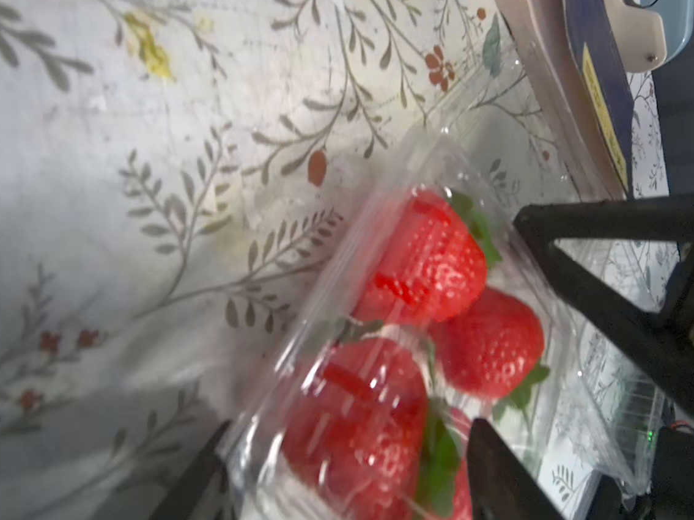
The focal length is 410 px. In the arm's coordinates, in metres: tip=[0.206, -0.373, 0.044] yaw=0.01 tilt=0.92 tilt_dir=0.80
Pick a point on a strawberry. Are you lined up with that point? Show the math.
Strawberry: pixel (428, 277)
Spot straight below the gripper: (353, 439)
Offset right in the picture ≈ 0.027 m
Offset up in the picture ≈ 0.034 m
Picture right, in the arm's axes = (cos(yaw), sin(yaw)) = (cos(0.01), sin(0.01)) = (1.000, 0.010)
Picture up, in the arm's axes = (-sin(yaw), cos(yaw)) = (-0.010, 1.000)
Move = offset right * picture right + offset up * picture up = 0.027 * (1.000, 0.010) + 0.034 * (-0.010, 1.000) = (0.027, 0.034) m
Goal = tip + move = (0.206, -0.373) + (0.027, 0.034) = (0.233, -0.339) m
Length of the move = sqrt(0.027^2 + 0.034^2) = 0.043 m
Lined up (within 0.02 m)? 0.043 >= 0.02, so no
